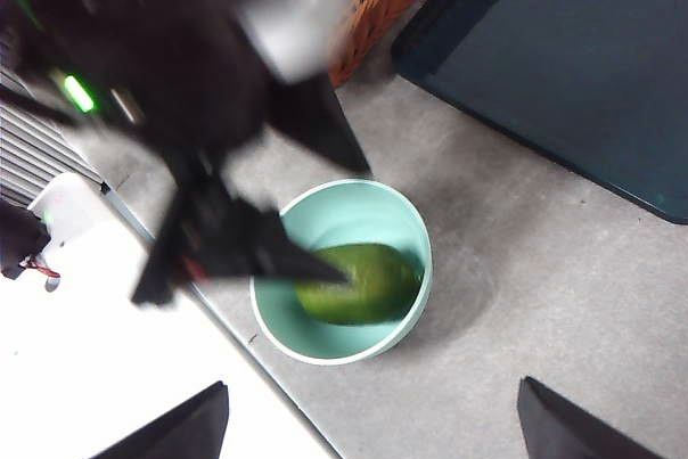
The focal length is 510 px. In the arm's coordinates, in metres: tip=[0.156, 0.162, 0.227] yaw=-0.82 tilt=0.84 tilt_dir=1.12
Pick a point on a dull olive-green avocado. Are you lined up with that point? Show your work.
Dull olive-green avocado: at (381, 291)
Where the gripper would land if it went straight down: (506, 450)
Error right in the picture ≈ -0.057 m
Error up in the picture ≈ 0.087 m
Picture right, in the arm's axes = (cos(yaw), sin(yaw)) = (cos(-0.82), sin(-0.82)) = (0.682, -0.731)
Picture up, in the arm's axes = (-sin(yaw), cos(yaw)) = (0.731, 0.682)
Move = error right × picture right + error up × picture up = -0.057 × (0.682, -0.731) + 0.087 × (0.731, 0.682) = (0.025, 0.101) m
New position = tip + move = (0.156, 0.162) + (0.025, 0.101) = (0.181, 0.263) m
Distance to move = √(0.025² + 0.101²) = 0.104 m
Lined up (within 0.02 m)? 0.104 ≥ 0.02, so no
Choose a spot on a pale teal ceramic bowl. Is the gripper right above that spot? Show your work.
Pale teal ceramic bowl: at (343, 211)
Where the gripper would land if it went straight down: (506, 450)
Error right in the picture ≈ -0.089 m
Error up in the picture ≈ 0.154 m
Picture right, in the arm's axes = (cos(yaw), sin(yaw)) = (cos(-0.82), sin(-0.82)) = (0.682, -0.731)
Picture up, in the arm's axes = (-sin(yaw), cos(yaw)) = (0.731, 0.682)
Move = error right × picture right + error up × picture up = -0.089 × (0.682, -0.731) + 0.154 × (0.731, 0.682) = (0.052, 0.170) m
New position = tip + move = (0.156, 0.162) + (0.052, 0.170) = (0.208, 0.332) m
Distance to move = √(0.052² + 0.170²) = 0.178 m
Lined up (within 0.02 m)? 0.178 ≥ 0.02, so no
